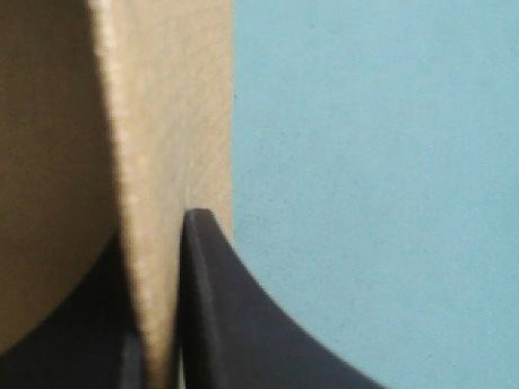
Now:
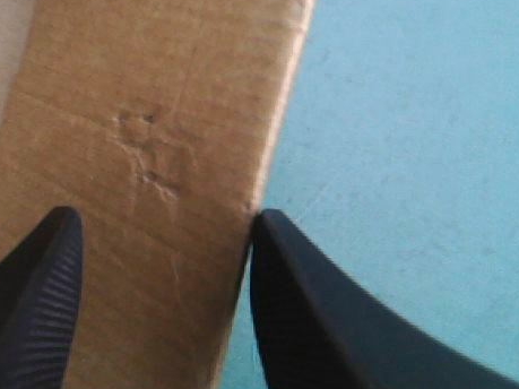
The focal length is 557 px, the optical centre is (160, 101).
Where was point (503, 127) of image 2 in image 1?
[235, 127]
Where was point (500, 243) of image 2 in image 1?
[246, 189]
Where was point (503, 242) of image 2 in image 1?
[248, 189]
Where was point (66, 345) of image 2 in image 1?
on the gripper
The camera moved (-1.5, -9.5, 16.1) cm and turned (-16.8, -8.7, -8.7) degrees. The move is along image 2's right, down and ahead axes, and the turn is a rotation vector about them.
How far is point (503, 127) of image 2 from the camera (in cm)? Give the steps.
Match in image 1: (235, 127)
Lens distortion: small
Corrected for the turn = (235, 127) rotated by (16.8, 8.7, 8.7) degrees = (335, -22)
Disparity in x = 335 - 503 = -168 px
Pixels from centre = 335 - 160 = 175 px
Depth = (focal length * move right - pixels from centre * move ahead) / disparity = (557 * (-1.5) - 175 * 16.1) / (-168) = (-835.5 - 2817.5) / (-168) = -3653 / (-168) = 21.7 cm
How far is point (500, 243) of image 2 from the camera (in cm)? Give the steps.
Match in image 1: (246, 189)
Lens distortion: small
Corrected for the turn = (246, 189) rotated by (16.8, 8.7, 8.7) degrees = (332, 44)
Disparity in y = 44 - 243 = -199 px
Pixels from centre = 44 - 101 = -57 px
Depth = (focal length * move down - pixels from centre * move ahead) / disparity = (557 * (-9.5) - (-57) * 16.1) / (-199) = (-5291.5 - (-917.7)) / (-199) = -4373.8 / (-199) = 22.0 cm
